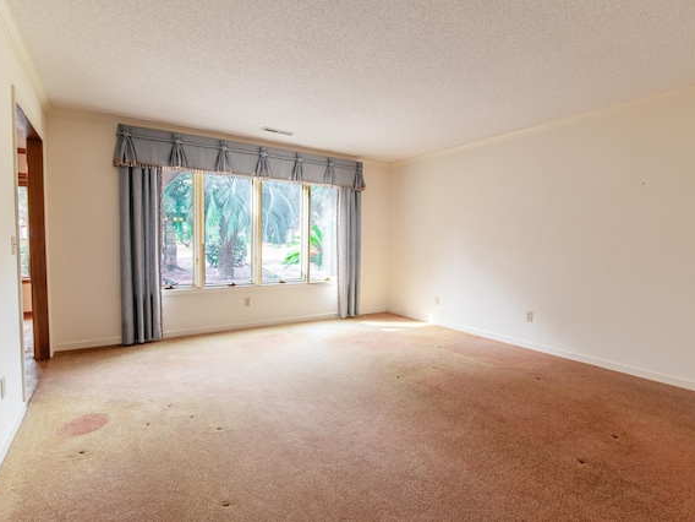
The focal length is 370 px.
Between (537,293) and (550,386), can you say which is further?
(537,293)

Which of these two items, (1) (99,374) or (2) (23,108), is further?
(1) (99,374)

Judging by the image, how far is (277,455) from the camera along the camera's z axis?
2.11 m

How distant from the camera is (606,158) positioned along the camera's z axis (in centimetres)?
369

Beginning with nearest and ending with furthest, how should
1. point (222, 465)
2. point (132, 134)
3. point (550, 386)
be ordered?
1. point (222, 465)
2. point (550, 386)
3. point (132, 134)

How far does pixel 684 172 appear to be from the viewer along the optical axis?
127 inches

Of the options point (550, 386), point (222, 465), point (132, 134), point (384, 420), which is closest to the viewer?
point (222, 465)

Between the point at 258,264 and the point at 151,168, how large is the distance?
175 centimetres

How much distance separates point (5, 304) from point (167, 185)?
247 centimetres

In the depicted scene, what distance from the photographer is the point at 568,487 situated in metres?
1.91

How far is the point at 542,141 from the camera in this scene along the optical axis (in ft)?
13.7

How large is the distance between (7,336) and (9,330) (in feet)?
0.16

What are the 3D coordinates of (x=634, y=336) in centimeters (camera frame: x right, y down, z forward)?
(267, 70, 353)

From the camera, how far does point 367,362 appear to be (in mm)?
3768

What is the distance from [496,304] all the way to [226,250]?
139 inches

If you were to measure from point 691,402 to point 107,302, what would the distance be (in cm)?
552

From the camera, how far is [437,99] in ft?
11.1

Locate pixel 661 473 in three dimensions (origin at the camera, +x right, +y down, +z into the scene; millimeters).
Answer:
(1689, 1145, 2040)

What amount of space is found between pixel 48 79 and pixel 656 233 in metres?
5.42

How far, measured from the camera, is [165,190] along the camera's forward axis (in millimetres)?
4367

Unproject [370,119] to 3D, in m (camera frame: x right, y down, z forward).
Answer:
(0.24, -1.51, 3.93)

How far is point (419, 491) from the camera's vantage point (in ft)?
6.03
